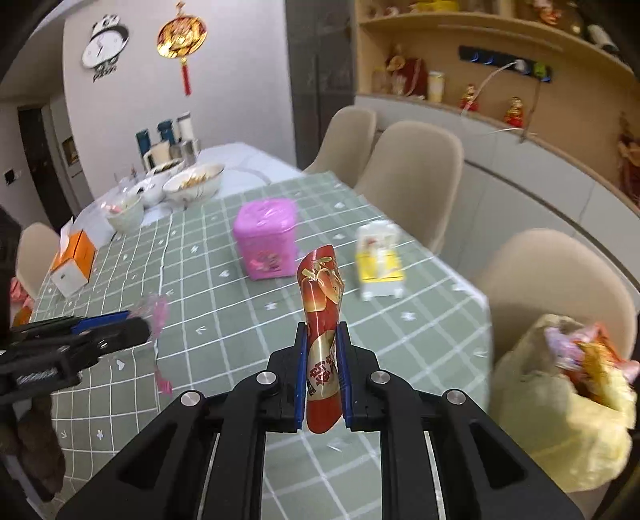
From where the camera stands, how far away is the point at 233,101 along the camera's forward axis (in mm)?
1537

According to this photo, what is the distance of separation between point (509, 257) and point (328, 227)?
0.315m

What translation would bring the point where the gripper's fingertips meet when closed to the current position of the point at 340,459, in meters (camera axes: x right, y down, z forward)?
(0.017, 0.139, 0.050)

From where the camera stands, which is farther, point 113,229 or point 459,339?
point 113,229

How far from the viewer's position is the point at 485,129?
2.176 ft

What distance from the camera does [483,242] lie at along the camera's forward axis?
34.87 inches

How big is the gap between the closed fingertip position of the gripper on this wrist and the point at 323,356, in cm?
2.4

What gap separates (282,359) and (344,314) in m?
0.220

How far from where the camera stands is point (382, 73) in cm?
104.2

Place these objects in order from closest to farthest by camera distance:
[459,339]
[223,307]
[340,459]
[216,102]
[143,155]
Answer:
[340,459] < [459,339] < [223,307] < [143,155] < [216,102]

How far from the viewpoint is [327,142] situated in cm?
129.7

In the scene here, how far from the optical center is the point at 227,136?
170.8 centimetres

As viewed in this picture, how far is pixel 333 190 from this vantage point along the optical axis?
0.562m

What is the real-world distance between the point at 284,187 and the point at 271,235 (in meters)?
0.336

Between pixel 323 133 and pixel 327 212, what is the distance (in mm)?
1407

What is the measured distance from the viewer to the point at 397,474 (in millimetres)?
39

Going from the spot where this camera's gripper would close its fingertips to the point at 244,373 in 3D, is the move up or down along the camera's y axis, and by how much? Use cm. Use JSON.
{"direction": "down", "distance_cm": 7.9}

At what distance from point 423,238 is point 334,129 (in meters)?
0.824

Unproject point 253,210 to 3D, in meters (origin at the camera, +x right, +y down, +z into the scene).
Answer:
(-0.091, -0.079, 0.318)

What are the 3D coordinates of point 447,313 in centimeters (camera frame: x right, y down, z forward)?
(16.9, 5.8, 29.6)

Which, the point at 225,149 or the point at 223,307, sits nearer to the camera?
the point at 223,307

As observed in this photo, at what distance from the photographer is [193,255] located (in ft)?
1.338

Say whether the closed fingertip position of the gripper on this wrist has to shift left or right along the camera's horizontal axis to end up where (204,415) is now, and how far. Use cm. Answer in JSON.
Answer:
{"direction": "left", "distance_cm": 3.7}

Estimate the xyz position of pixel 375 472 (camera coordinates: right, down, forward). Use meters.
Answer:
(0.050, 0.185, 0.165)

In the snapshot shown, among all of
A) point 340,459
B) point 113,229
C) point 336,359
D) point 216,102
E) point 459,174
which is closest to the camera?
point 336,359

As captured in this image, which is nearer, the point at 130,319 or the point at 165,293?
the point at 130,319

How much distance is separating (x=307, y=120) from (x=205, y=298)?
1803 mm
